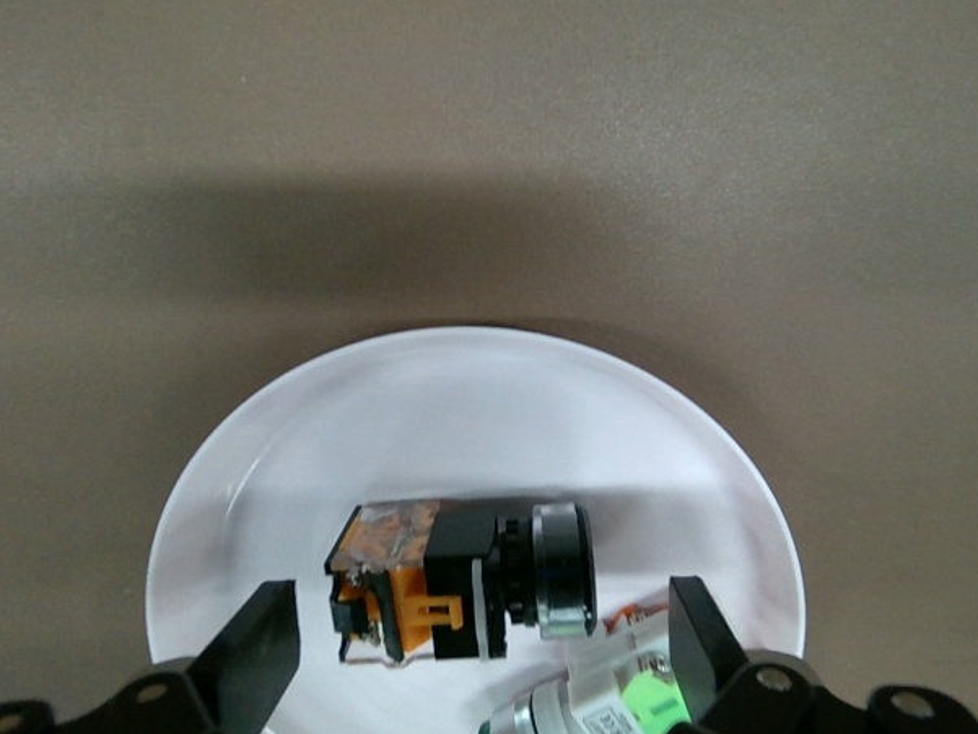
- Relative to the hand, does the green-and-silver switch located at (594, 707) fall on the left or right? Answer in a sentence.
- Relative to the end effector, the green-and-silver switch located at (594, 707) falls on the right.
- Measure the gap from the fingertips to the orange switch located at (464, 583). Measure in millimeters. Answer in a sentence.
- The straight-line distance between the gripper tips and the orange switch located at (464, 583) is 11 millimeters.
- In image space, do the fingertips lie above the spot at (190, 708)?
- Yes.
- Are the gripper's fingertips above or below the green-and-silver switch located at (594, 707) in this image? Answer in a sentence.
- The gripper's fingertips appear above the green-and-silver switch located at (594, 707) in the image.
